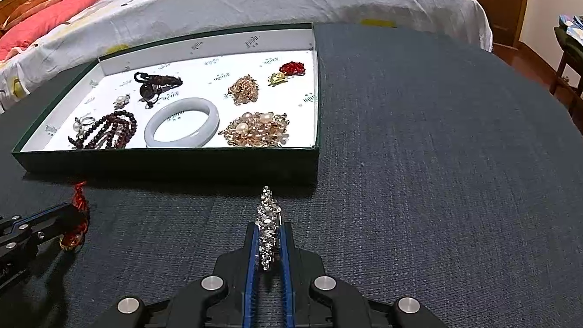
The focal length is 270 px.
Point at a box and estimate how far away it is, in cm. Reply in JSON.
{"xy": [209, 61], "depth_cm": 31.9}
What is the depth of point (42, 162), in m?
0.198
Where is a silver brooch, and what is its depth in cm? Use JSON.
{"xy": [268, 221], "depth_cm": 13.1}
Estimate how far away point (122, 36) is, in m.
0.517
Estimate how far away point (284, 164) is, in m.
0.156
